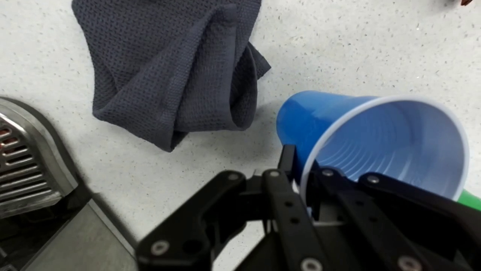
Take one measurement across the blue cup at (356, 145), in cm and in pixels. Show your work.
True span ≈ 9.2 cm
Edge pixels: (296, 146), (467, 144)
Span in the image = √((467 - 296)² + (146 - 144)²) = 171 px
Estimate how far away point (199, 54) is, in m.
0.247
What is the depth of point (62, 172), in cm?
31.4
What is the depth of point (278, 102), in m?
0.306
